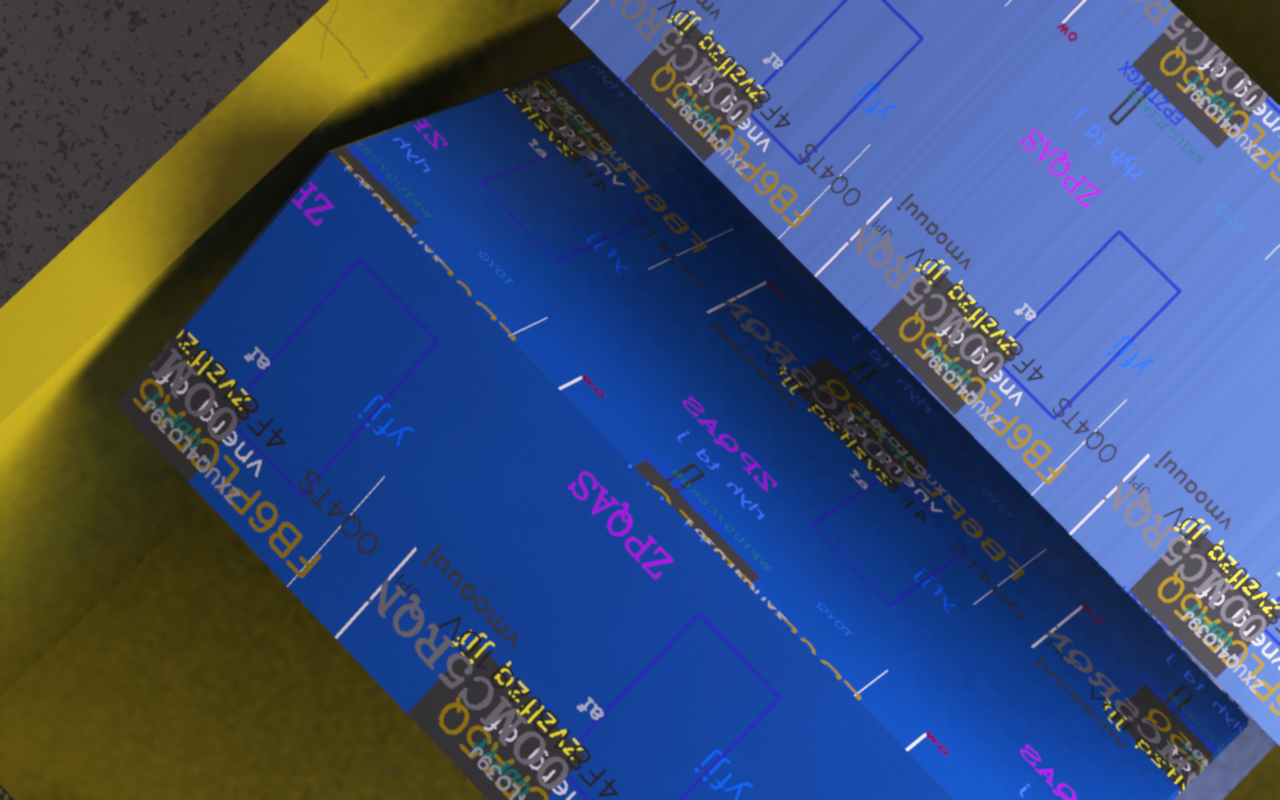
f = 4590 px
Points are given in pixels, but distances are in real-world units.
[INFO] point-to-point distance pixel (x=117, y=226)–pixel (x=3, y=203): 22.9 centimetres
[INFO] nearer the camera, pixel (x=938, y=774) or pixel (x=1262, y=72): pixel (x=938, y=774)
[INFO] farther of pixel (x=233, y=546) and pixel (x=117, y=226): pixel (x=233, y=546)
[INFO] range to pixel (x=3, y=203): 95.2 centimetres
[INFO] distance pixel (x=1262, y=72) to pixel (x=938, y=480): 10.9 centimetres
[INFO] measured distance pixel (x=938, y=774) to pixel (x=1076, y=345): 6.8 centimetres
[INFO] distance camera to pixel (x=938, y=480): 76.3 centimetres
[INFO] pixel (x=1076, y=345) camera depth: 67.8 centimetres
